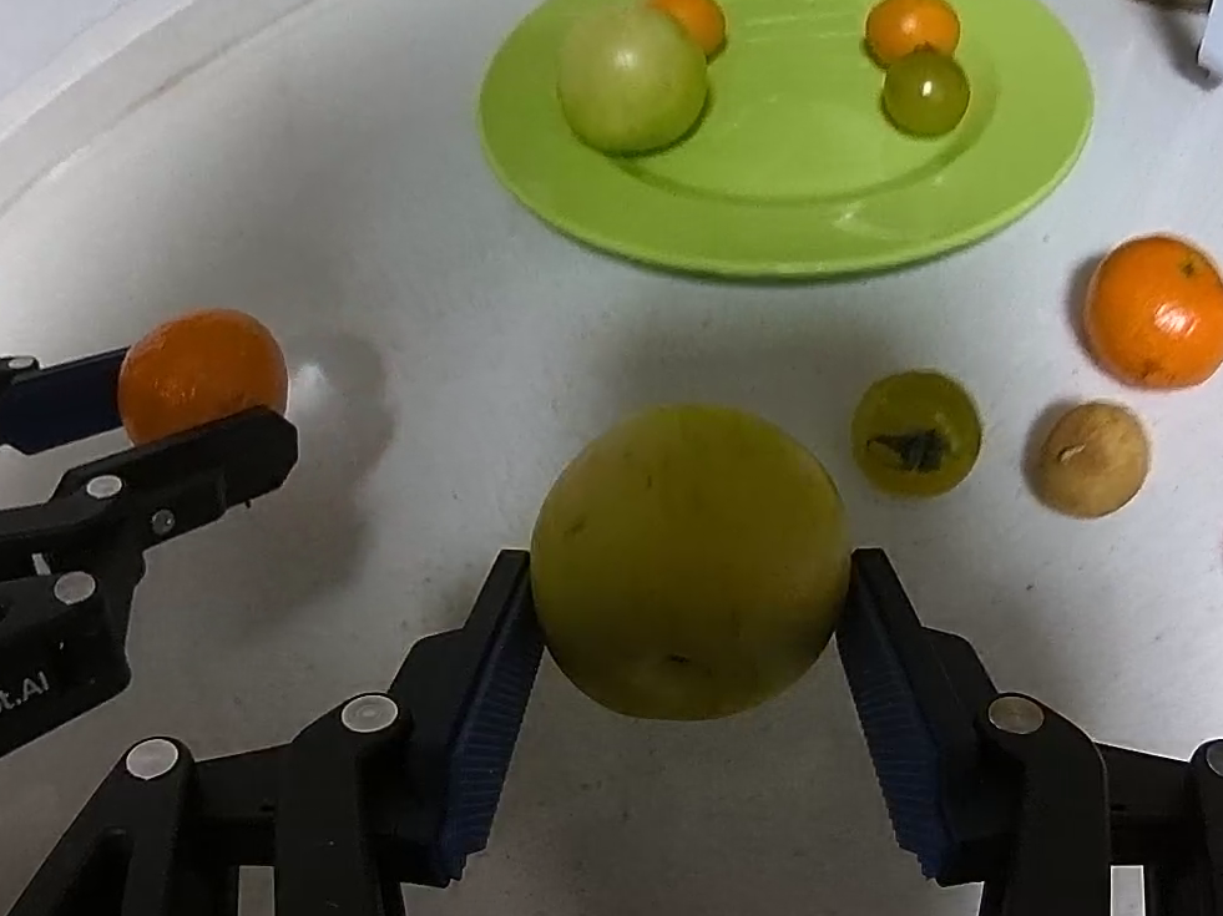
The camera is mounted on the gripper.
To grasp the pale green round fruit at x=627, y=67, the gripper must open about 48 millimetres.
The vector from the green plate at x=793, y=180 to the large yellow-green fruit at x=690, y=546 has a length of 164 millimetres.
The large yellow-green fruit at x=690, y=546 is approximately 44 millimetres in width.
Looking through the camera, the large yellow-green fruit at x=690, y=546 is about 95 millimetres away.
